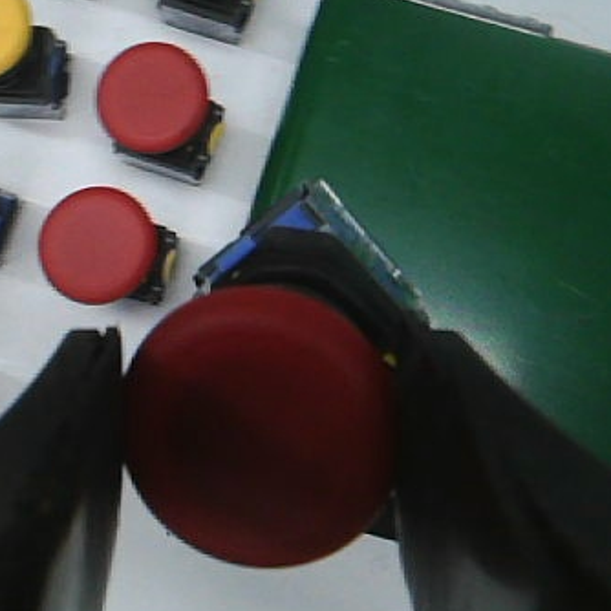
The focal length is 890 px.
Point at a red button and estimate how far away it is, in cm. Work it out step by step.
Pixel: (258, 394)
Edge pixels: (259, 286), (259, 566)
Span in pixels = 566 - 286 = 280 px
Physical span ≈ 3.6 cm
Distance = focal length * physical span / span in pixels = 890 * 3.6 / 280 = 11.4 cm
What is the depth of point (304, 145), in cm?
29.9
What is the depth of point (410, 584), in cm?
11.5
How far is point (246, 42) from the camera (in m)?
0.378
